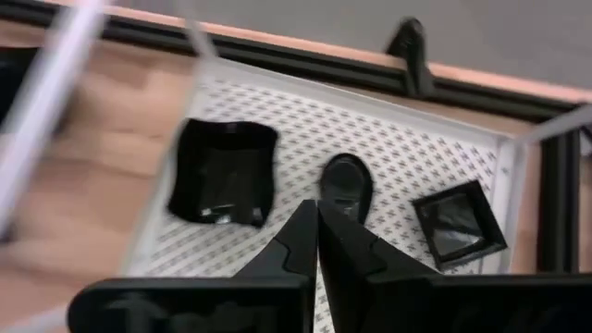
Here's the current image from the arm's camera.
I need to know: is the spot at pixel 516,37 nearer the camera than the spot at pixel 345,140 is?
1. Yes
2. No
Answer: 2
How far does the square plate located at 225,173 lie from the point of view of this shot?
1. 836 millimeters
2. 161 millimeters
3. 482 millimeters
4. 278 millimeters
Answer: 4
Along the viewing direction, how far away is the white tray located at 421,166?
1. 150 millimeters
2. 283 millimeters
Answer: 2
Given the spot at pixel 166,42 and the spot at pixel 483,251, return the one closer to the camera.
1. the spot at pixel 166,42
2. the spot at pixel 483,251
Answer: 2
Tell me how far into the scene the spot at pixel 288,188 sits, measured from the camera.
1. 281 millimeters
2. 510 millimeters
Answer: 1
